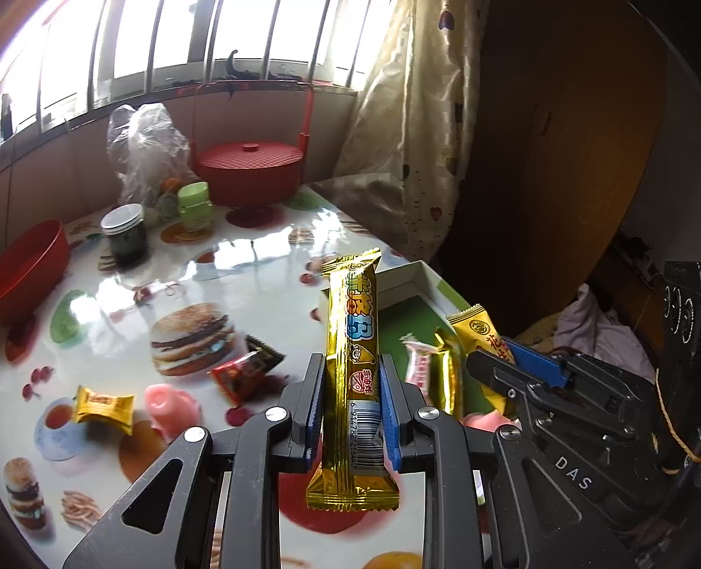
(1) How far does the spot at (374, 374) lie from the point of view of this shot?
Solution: 10.5 cm
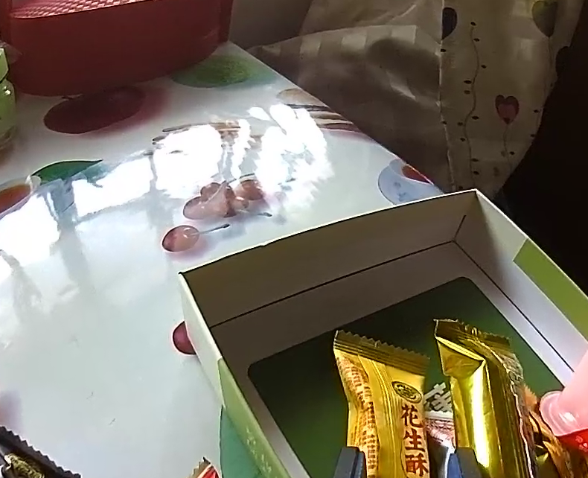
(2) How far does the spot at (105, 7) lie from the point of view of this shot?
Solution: 30.2 cm
